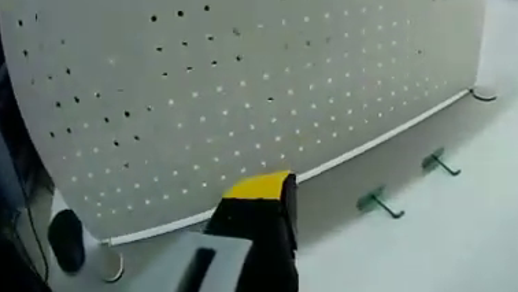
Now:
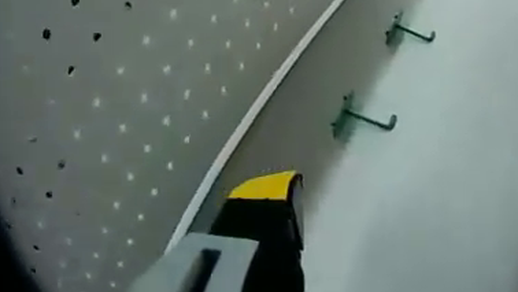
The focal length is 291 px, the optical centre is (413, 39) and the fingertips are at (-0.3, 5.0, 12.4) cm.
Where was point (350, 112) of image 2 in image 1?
[375, 198]
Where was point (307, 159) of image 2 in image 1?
[325, 217]
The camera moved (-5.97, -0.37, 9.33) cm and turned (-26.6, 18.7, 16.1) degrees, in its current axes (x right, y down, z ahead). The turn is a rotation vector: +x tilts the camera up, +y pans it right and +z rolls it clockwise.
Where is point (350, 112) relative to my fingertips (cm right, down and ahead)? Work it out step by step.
In image 1: (375, 198)
Lens distortion: too large to triangulate
Depth ≈ 22.5 cm
Right of the camera ≈ -5.0 cm
Down from the camera ≈ 5.9 cm
From the fingertips = (right, down, depth) - fingertips = (-5.0, 5.9, 22.5) - (-0.3, 5.0, 12.4) = (-4.7, 0.9, 10.1) cm
Between the fingers? no
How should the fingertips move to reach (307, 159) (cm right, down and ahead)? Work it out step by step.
In image 1: (325, 217)
Lens distortion: too large to triangulate
Depth ≈ 20.2 cm
Right of the camera ≈ -8.2 cm
Down from the camera ≈ 9.4 cm
From the fingertips = (right, down, depth) - fingertips = (-8.2, 9.4, 20.2) - (-0.3, 5.0, 12.4) = (-7.9, 4.4, 7.8) cm
Between the fingers? no
